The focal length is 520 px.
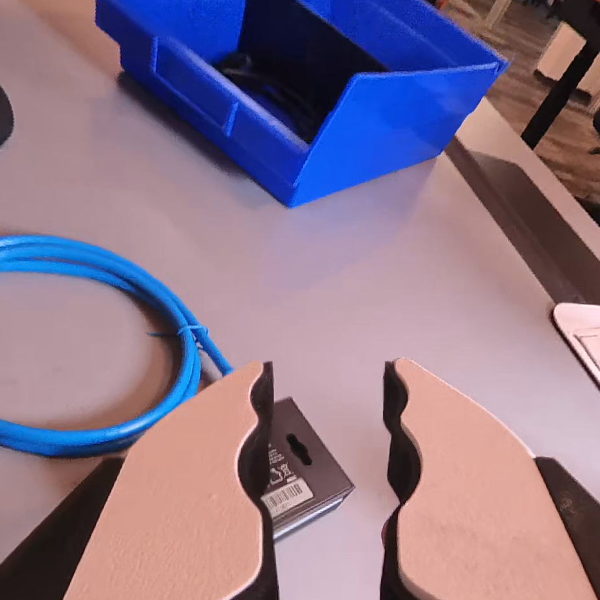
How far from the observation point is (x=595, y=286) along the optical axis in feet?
1.685

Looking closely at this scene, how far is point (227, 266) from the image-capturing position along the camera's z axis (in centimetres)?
33.1

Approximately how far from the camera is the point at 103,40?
490 millimetres

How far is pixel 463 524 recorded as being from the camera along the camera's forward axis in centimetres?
7.3

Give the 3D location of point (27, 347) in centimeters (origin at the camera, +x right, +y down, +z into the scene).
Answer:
(-12.1, 2.5, 24.0)

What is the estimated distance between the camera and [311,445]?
22.1cm

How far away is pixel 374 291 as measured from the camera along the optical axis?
369 mm

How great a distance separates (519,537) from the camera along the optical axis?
7.1 centimetres

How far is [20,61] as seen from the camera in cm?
41.7

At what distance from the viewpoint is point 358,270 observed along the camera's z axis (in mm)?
380

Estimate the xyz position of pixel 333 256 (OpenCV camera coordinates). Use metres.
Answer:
(0.026, -0.025, 0.382)
